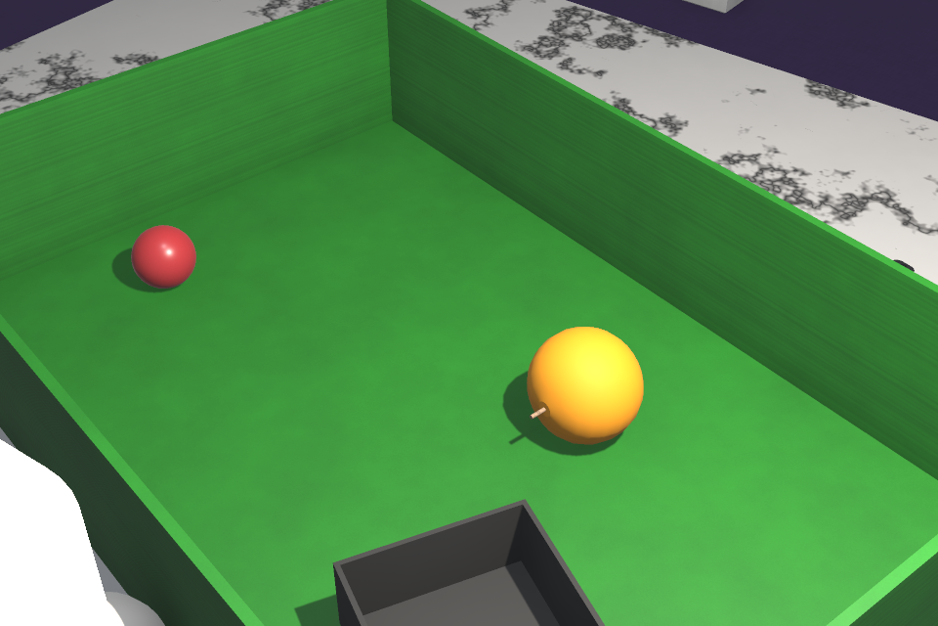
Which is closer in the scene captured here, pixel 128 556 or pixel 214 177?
pixel 128 556

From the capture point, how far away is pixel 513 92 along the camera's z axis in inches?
35.21

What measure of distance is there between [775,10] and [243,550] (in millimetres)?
2654

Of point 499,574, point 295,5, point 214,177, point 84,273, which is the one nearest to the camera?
point 499,574

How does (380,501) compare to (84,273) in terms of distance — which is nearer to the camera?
(380,501)

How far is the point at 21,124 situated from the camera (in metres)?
0.829

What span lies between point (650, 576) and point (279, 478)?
0.216 metres

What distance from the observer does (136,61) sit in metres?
1.130

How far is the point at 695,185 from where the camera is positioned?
2.577 feet

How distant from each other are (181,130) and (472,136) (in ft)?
0.700

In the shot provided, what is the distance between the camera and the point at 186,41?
115.8 cm

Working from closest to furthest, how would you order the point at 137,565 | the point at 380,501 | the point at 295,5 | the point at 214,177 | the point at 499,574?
the point at 137,565
the point at 499,574
the point at 380,501
the point at 214,177
the point at 295,5

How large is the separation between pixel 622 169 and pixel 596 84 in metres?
0.277

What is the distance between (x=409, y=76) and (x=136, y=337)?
310 mm

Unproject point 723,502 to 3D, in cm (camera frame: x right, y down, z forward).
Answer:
(14.3, 10.6, 71.4)

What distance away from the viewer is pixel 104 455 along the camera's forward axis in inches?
22.92

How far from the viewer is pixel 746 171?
984mm

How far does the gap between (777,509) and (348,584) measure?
0.251m

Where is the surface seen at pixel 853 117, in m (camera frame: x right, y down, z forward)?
(0.316, -0.160, 1.046)

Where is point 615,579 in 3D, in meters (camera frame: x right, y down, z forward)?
(0.077, 0.140, 0.672)

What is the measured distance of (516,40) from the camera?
45.50 inches

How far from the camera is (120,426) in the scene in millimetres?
764

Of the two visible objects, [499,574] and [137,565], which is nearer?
[137,565]
